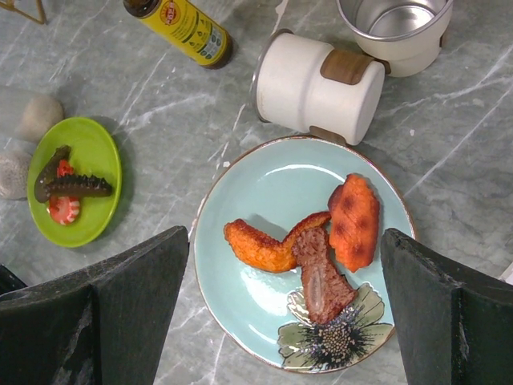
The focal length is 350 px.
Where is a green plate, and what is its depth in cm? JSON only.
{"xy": [79, 132], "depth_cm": 41.1}
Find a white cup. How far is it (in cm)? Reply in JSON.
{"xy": [317, 83], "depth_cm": 24.9}
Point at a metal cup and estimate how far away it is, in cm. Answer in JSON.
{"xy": [409, 44], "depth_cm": 23.0}
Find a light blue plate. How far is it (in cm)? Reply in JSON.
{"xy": [275, 186], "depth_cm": 31.8}
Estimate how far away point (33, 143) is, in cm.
44.2
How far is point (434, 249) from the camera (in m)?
0.278
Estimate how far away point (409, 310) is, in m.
0.109
